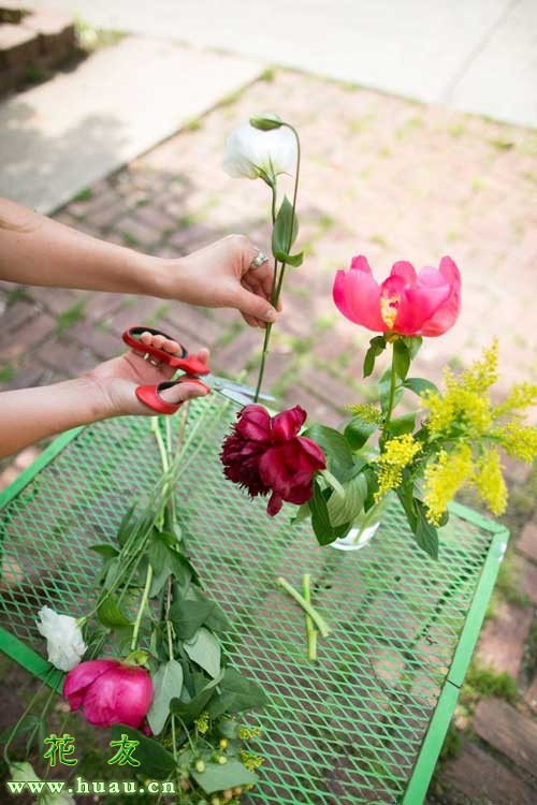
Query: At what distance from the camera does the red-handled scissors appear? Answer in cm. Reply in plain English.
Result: About 95.0 cm.
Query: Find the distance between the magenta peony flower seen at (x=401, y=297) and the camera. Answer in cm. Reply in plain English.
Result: Around 69.2 cm.
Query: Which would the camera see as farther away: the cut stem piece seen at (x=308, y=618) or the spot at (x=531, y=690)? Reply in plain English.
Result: The spot at (x=531, y=690) sits farther back.
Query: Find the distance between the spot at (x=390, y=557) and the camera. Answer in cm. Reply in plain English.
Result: Roughly 96.0 cm from the viewpoint.
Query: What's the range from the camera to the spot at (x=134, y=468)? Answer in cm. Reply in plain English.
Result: The depth is 103.2 cm.
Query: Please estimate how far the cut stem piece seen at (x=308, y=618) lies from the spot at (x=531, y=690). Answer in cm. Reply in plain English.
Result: Estimated: 47.9 cm.
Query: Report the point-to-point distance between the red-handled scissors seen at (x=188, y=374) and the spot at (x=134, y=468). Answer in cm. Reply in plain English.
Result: Looks like 15.9 cm.
